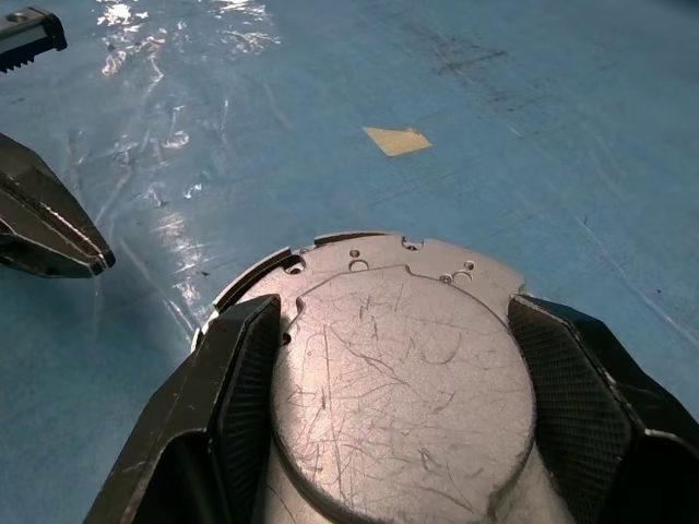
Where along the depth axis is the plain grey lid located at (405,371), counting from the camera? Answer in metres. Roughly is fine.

0.08 metres

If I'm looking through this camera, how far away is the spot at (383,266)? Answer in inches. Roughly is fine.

4 inches

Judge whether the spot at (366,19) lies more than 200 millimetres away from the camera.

Yes

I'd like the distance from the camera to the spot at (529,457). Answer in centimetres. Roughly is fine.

8 centimetres

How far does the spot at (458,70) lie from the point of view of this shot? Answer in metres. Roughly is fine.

0.26 metres

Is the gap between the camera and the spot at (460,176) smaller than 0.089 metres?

No

